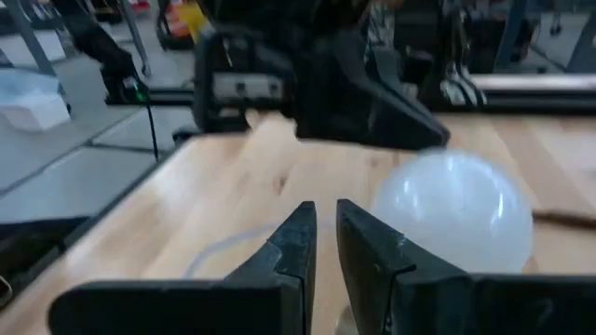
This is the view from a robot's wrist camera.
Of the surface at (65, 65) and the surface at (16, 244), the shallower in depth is the surface at (16, 244).
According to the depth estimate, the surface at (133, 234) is 31 cm from the camera.
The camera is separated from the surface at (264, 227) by 30 cm.
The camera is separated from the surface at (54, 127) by 194 cm.
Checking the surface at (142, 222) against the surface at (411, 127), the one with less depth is the surface at (411, 127).
